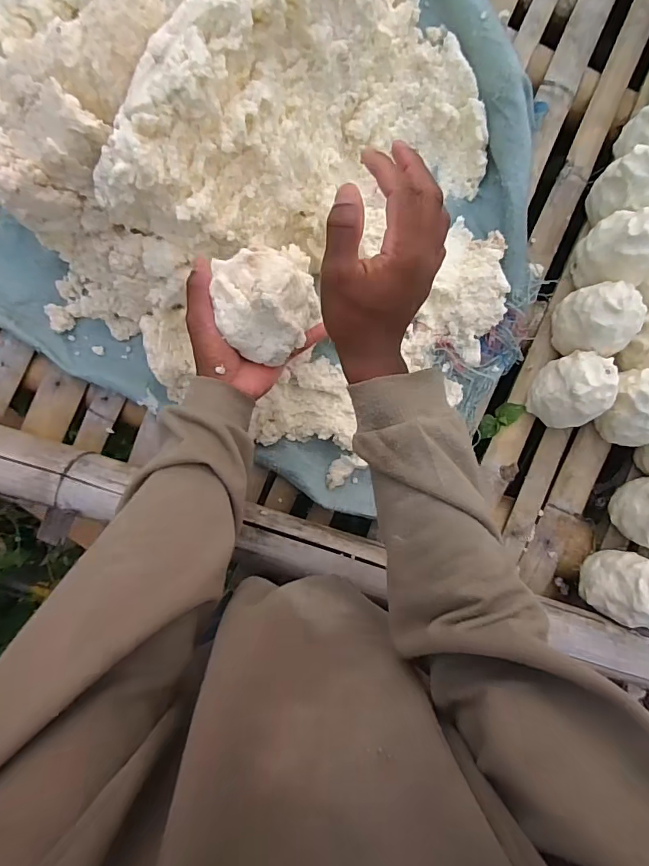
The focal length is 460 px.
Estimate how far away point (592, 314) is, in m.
0.519
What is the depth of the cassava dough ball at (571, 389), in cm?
57.5
